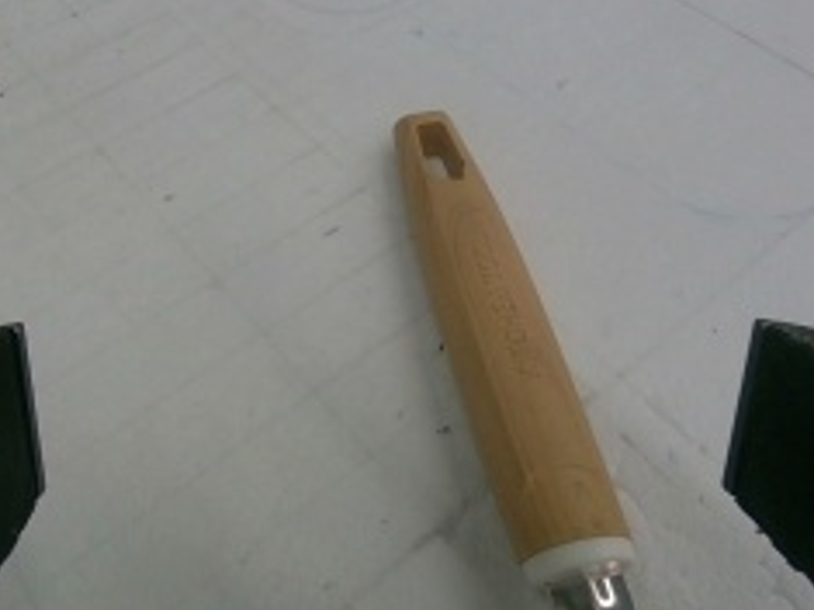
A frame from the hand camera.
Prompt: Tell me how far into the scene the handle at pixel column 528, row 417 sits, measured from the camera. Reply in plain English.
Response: I'd estimate 14.1 cm.

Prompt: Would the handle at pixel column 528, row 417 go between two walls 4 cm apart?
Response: yes

